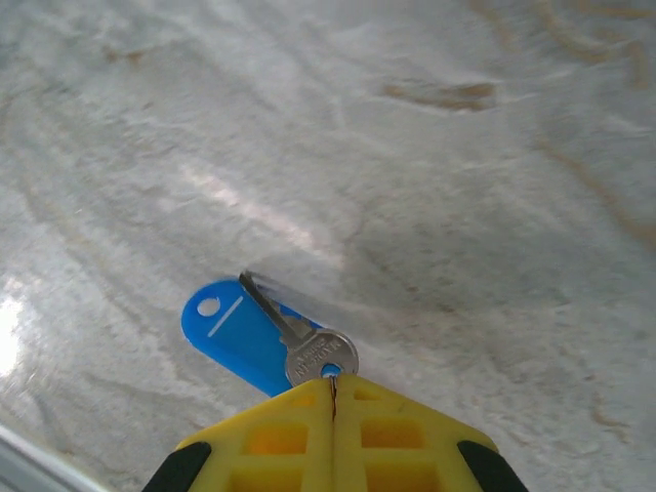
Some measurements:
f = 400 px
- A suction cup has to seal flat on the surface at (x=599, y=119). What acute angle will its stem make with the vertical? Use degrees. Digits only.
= 0
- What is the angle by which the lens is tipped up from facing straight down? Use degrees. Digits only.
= 26
